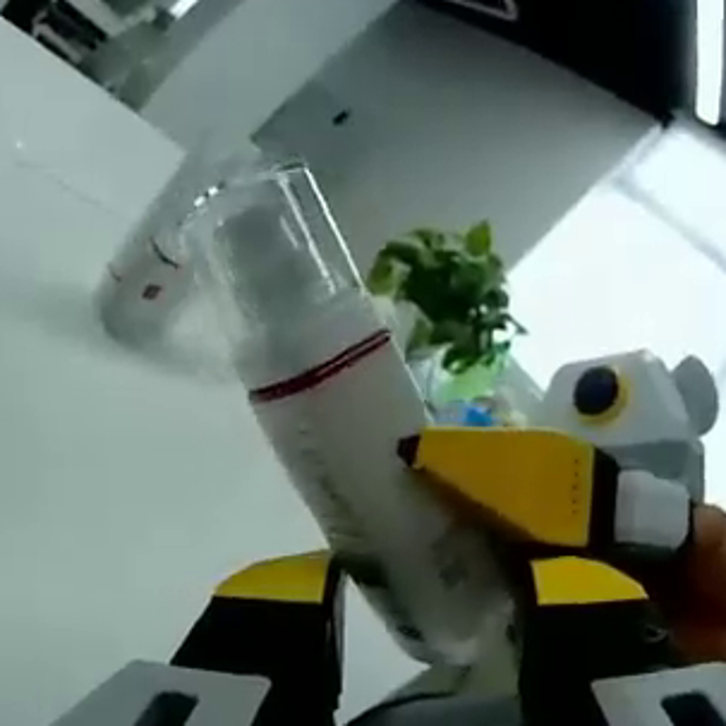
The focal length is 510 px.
- Would it be correct to say the plant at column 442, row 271 sits farther from the lens than the bottle at column 319, row 363?
- yes
- If the photo is flipped horizontally, on which side of the bottle at column 319, row 363 would the plant appear: right or left?
- left
- With only the camera's flash as light, would the bottle at column 319, row 363 receive less flash light than the plant?
- no
- If you tore the picture into two strips with a vertical tear separating the plant from the bottle at column 319, row 363, which strip would the bottle at column 319, row 363 be on, the right or left strip?
- left
